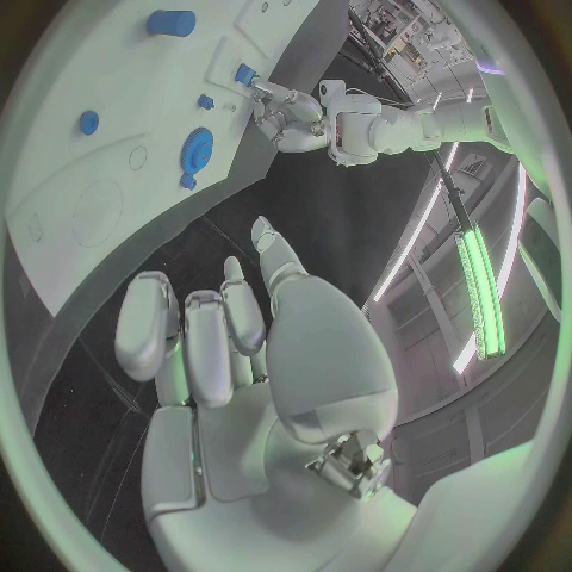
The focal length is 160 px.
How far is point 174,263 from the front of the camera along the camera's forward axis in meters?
0.61

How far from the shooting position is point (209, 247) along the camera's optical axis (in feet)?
2.45

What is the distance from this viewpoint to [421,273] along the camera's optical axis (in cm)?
184.6

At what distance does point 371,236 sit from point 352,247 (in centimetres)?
14.4

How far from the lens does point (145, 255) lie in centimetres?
21.6

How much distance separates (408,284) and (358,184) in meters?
2.47

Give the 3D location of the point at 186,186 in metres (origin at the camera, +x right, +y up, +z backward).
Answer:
(-0.146, 0.123, -0.208)

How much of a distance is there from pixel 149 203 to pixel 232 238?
72.4cm

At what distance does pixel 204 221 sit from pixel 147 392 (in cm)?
68.2

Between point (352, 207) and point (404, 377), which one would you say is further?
point (404, 377)

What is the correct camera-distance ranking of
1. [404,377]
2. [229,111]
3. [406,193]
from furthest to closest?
[404,377] > [406,193] > [229,111]

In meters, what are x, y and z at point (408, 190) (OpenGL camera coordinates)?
(0.816, 0.487, -0.764)

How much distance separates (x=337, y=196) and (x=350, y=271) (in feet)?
1.41

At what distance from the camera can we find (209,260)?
2.406 ft

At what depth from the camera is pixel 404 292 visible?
7.922 ft

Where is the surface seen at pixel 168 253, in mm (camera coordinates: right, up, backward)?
(-490, 112, -600)

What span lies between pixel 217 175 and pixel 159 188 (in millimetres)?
166

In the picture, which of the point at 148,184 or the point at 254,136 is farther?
the point at 254,136

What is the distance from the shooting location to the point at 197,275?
26.83 inches

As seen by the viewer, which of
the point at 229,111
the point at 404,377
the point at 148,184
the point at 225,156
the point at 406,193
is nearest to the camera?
the point at 148,184

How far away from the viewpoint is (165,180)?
0.557ft

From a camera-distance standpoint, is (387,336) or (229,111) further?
(387,336)

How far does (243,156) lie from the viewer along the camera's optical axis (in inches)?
14.42
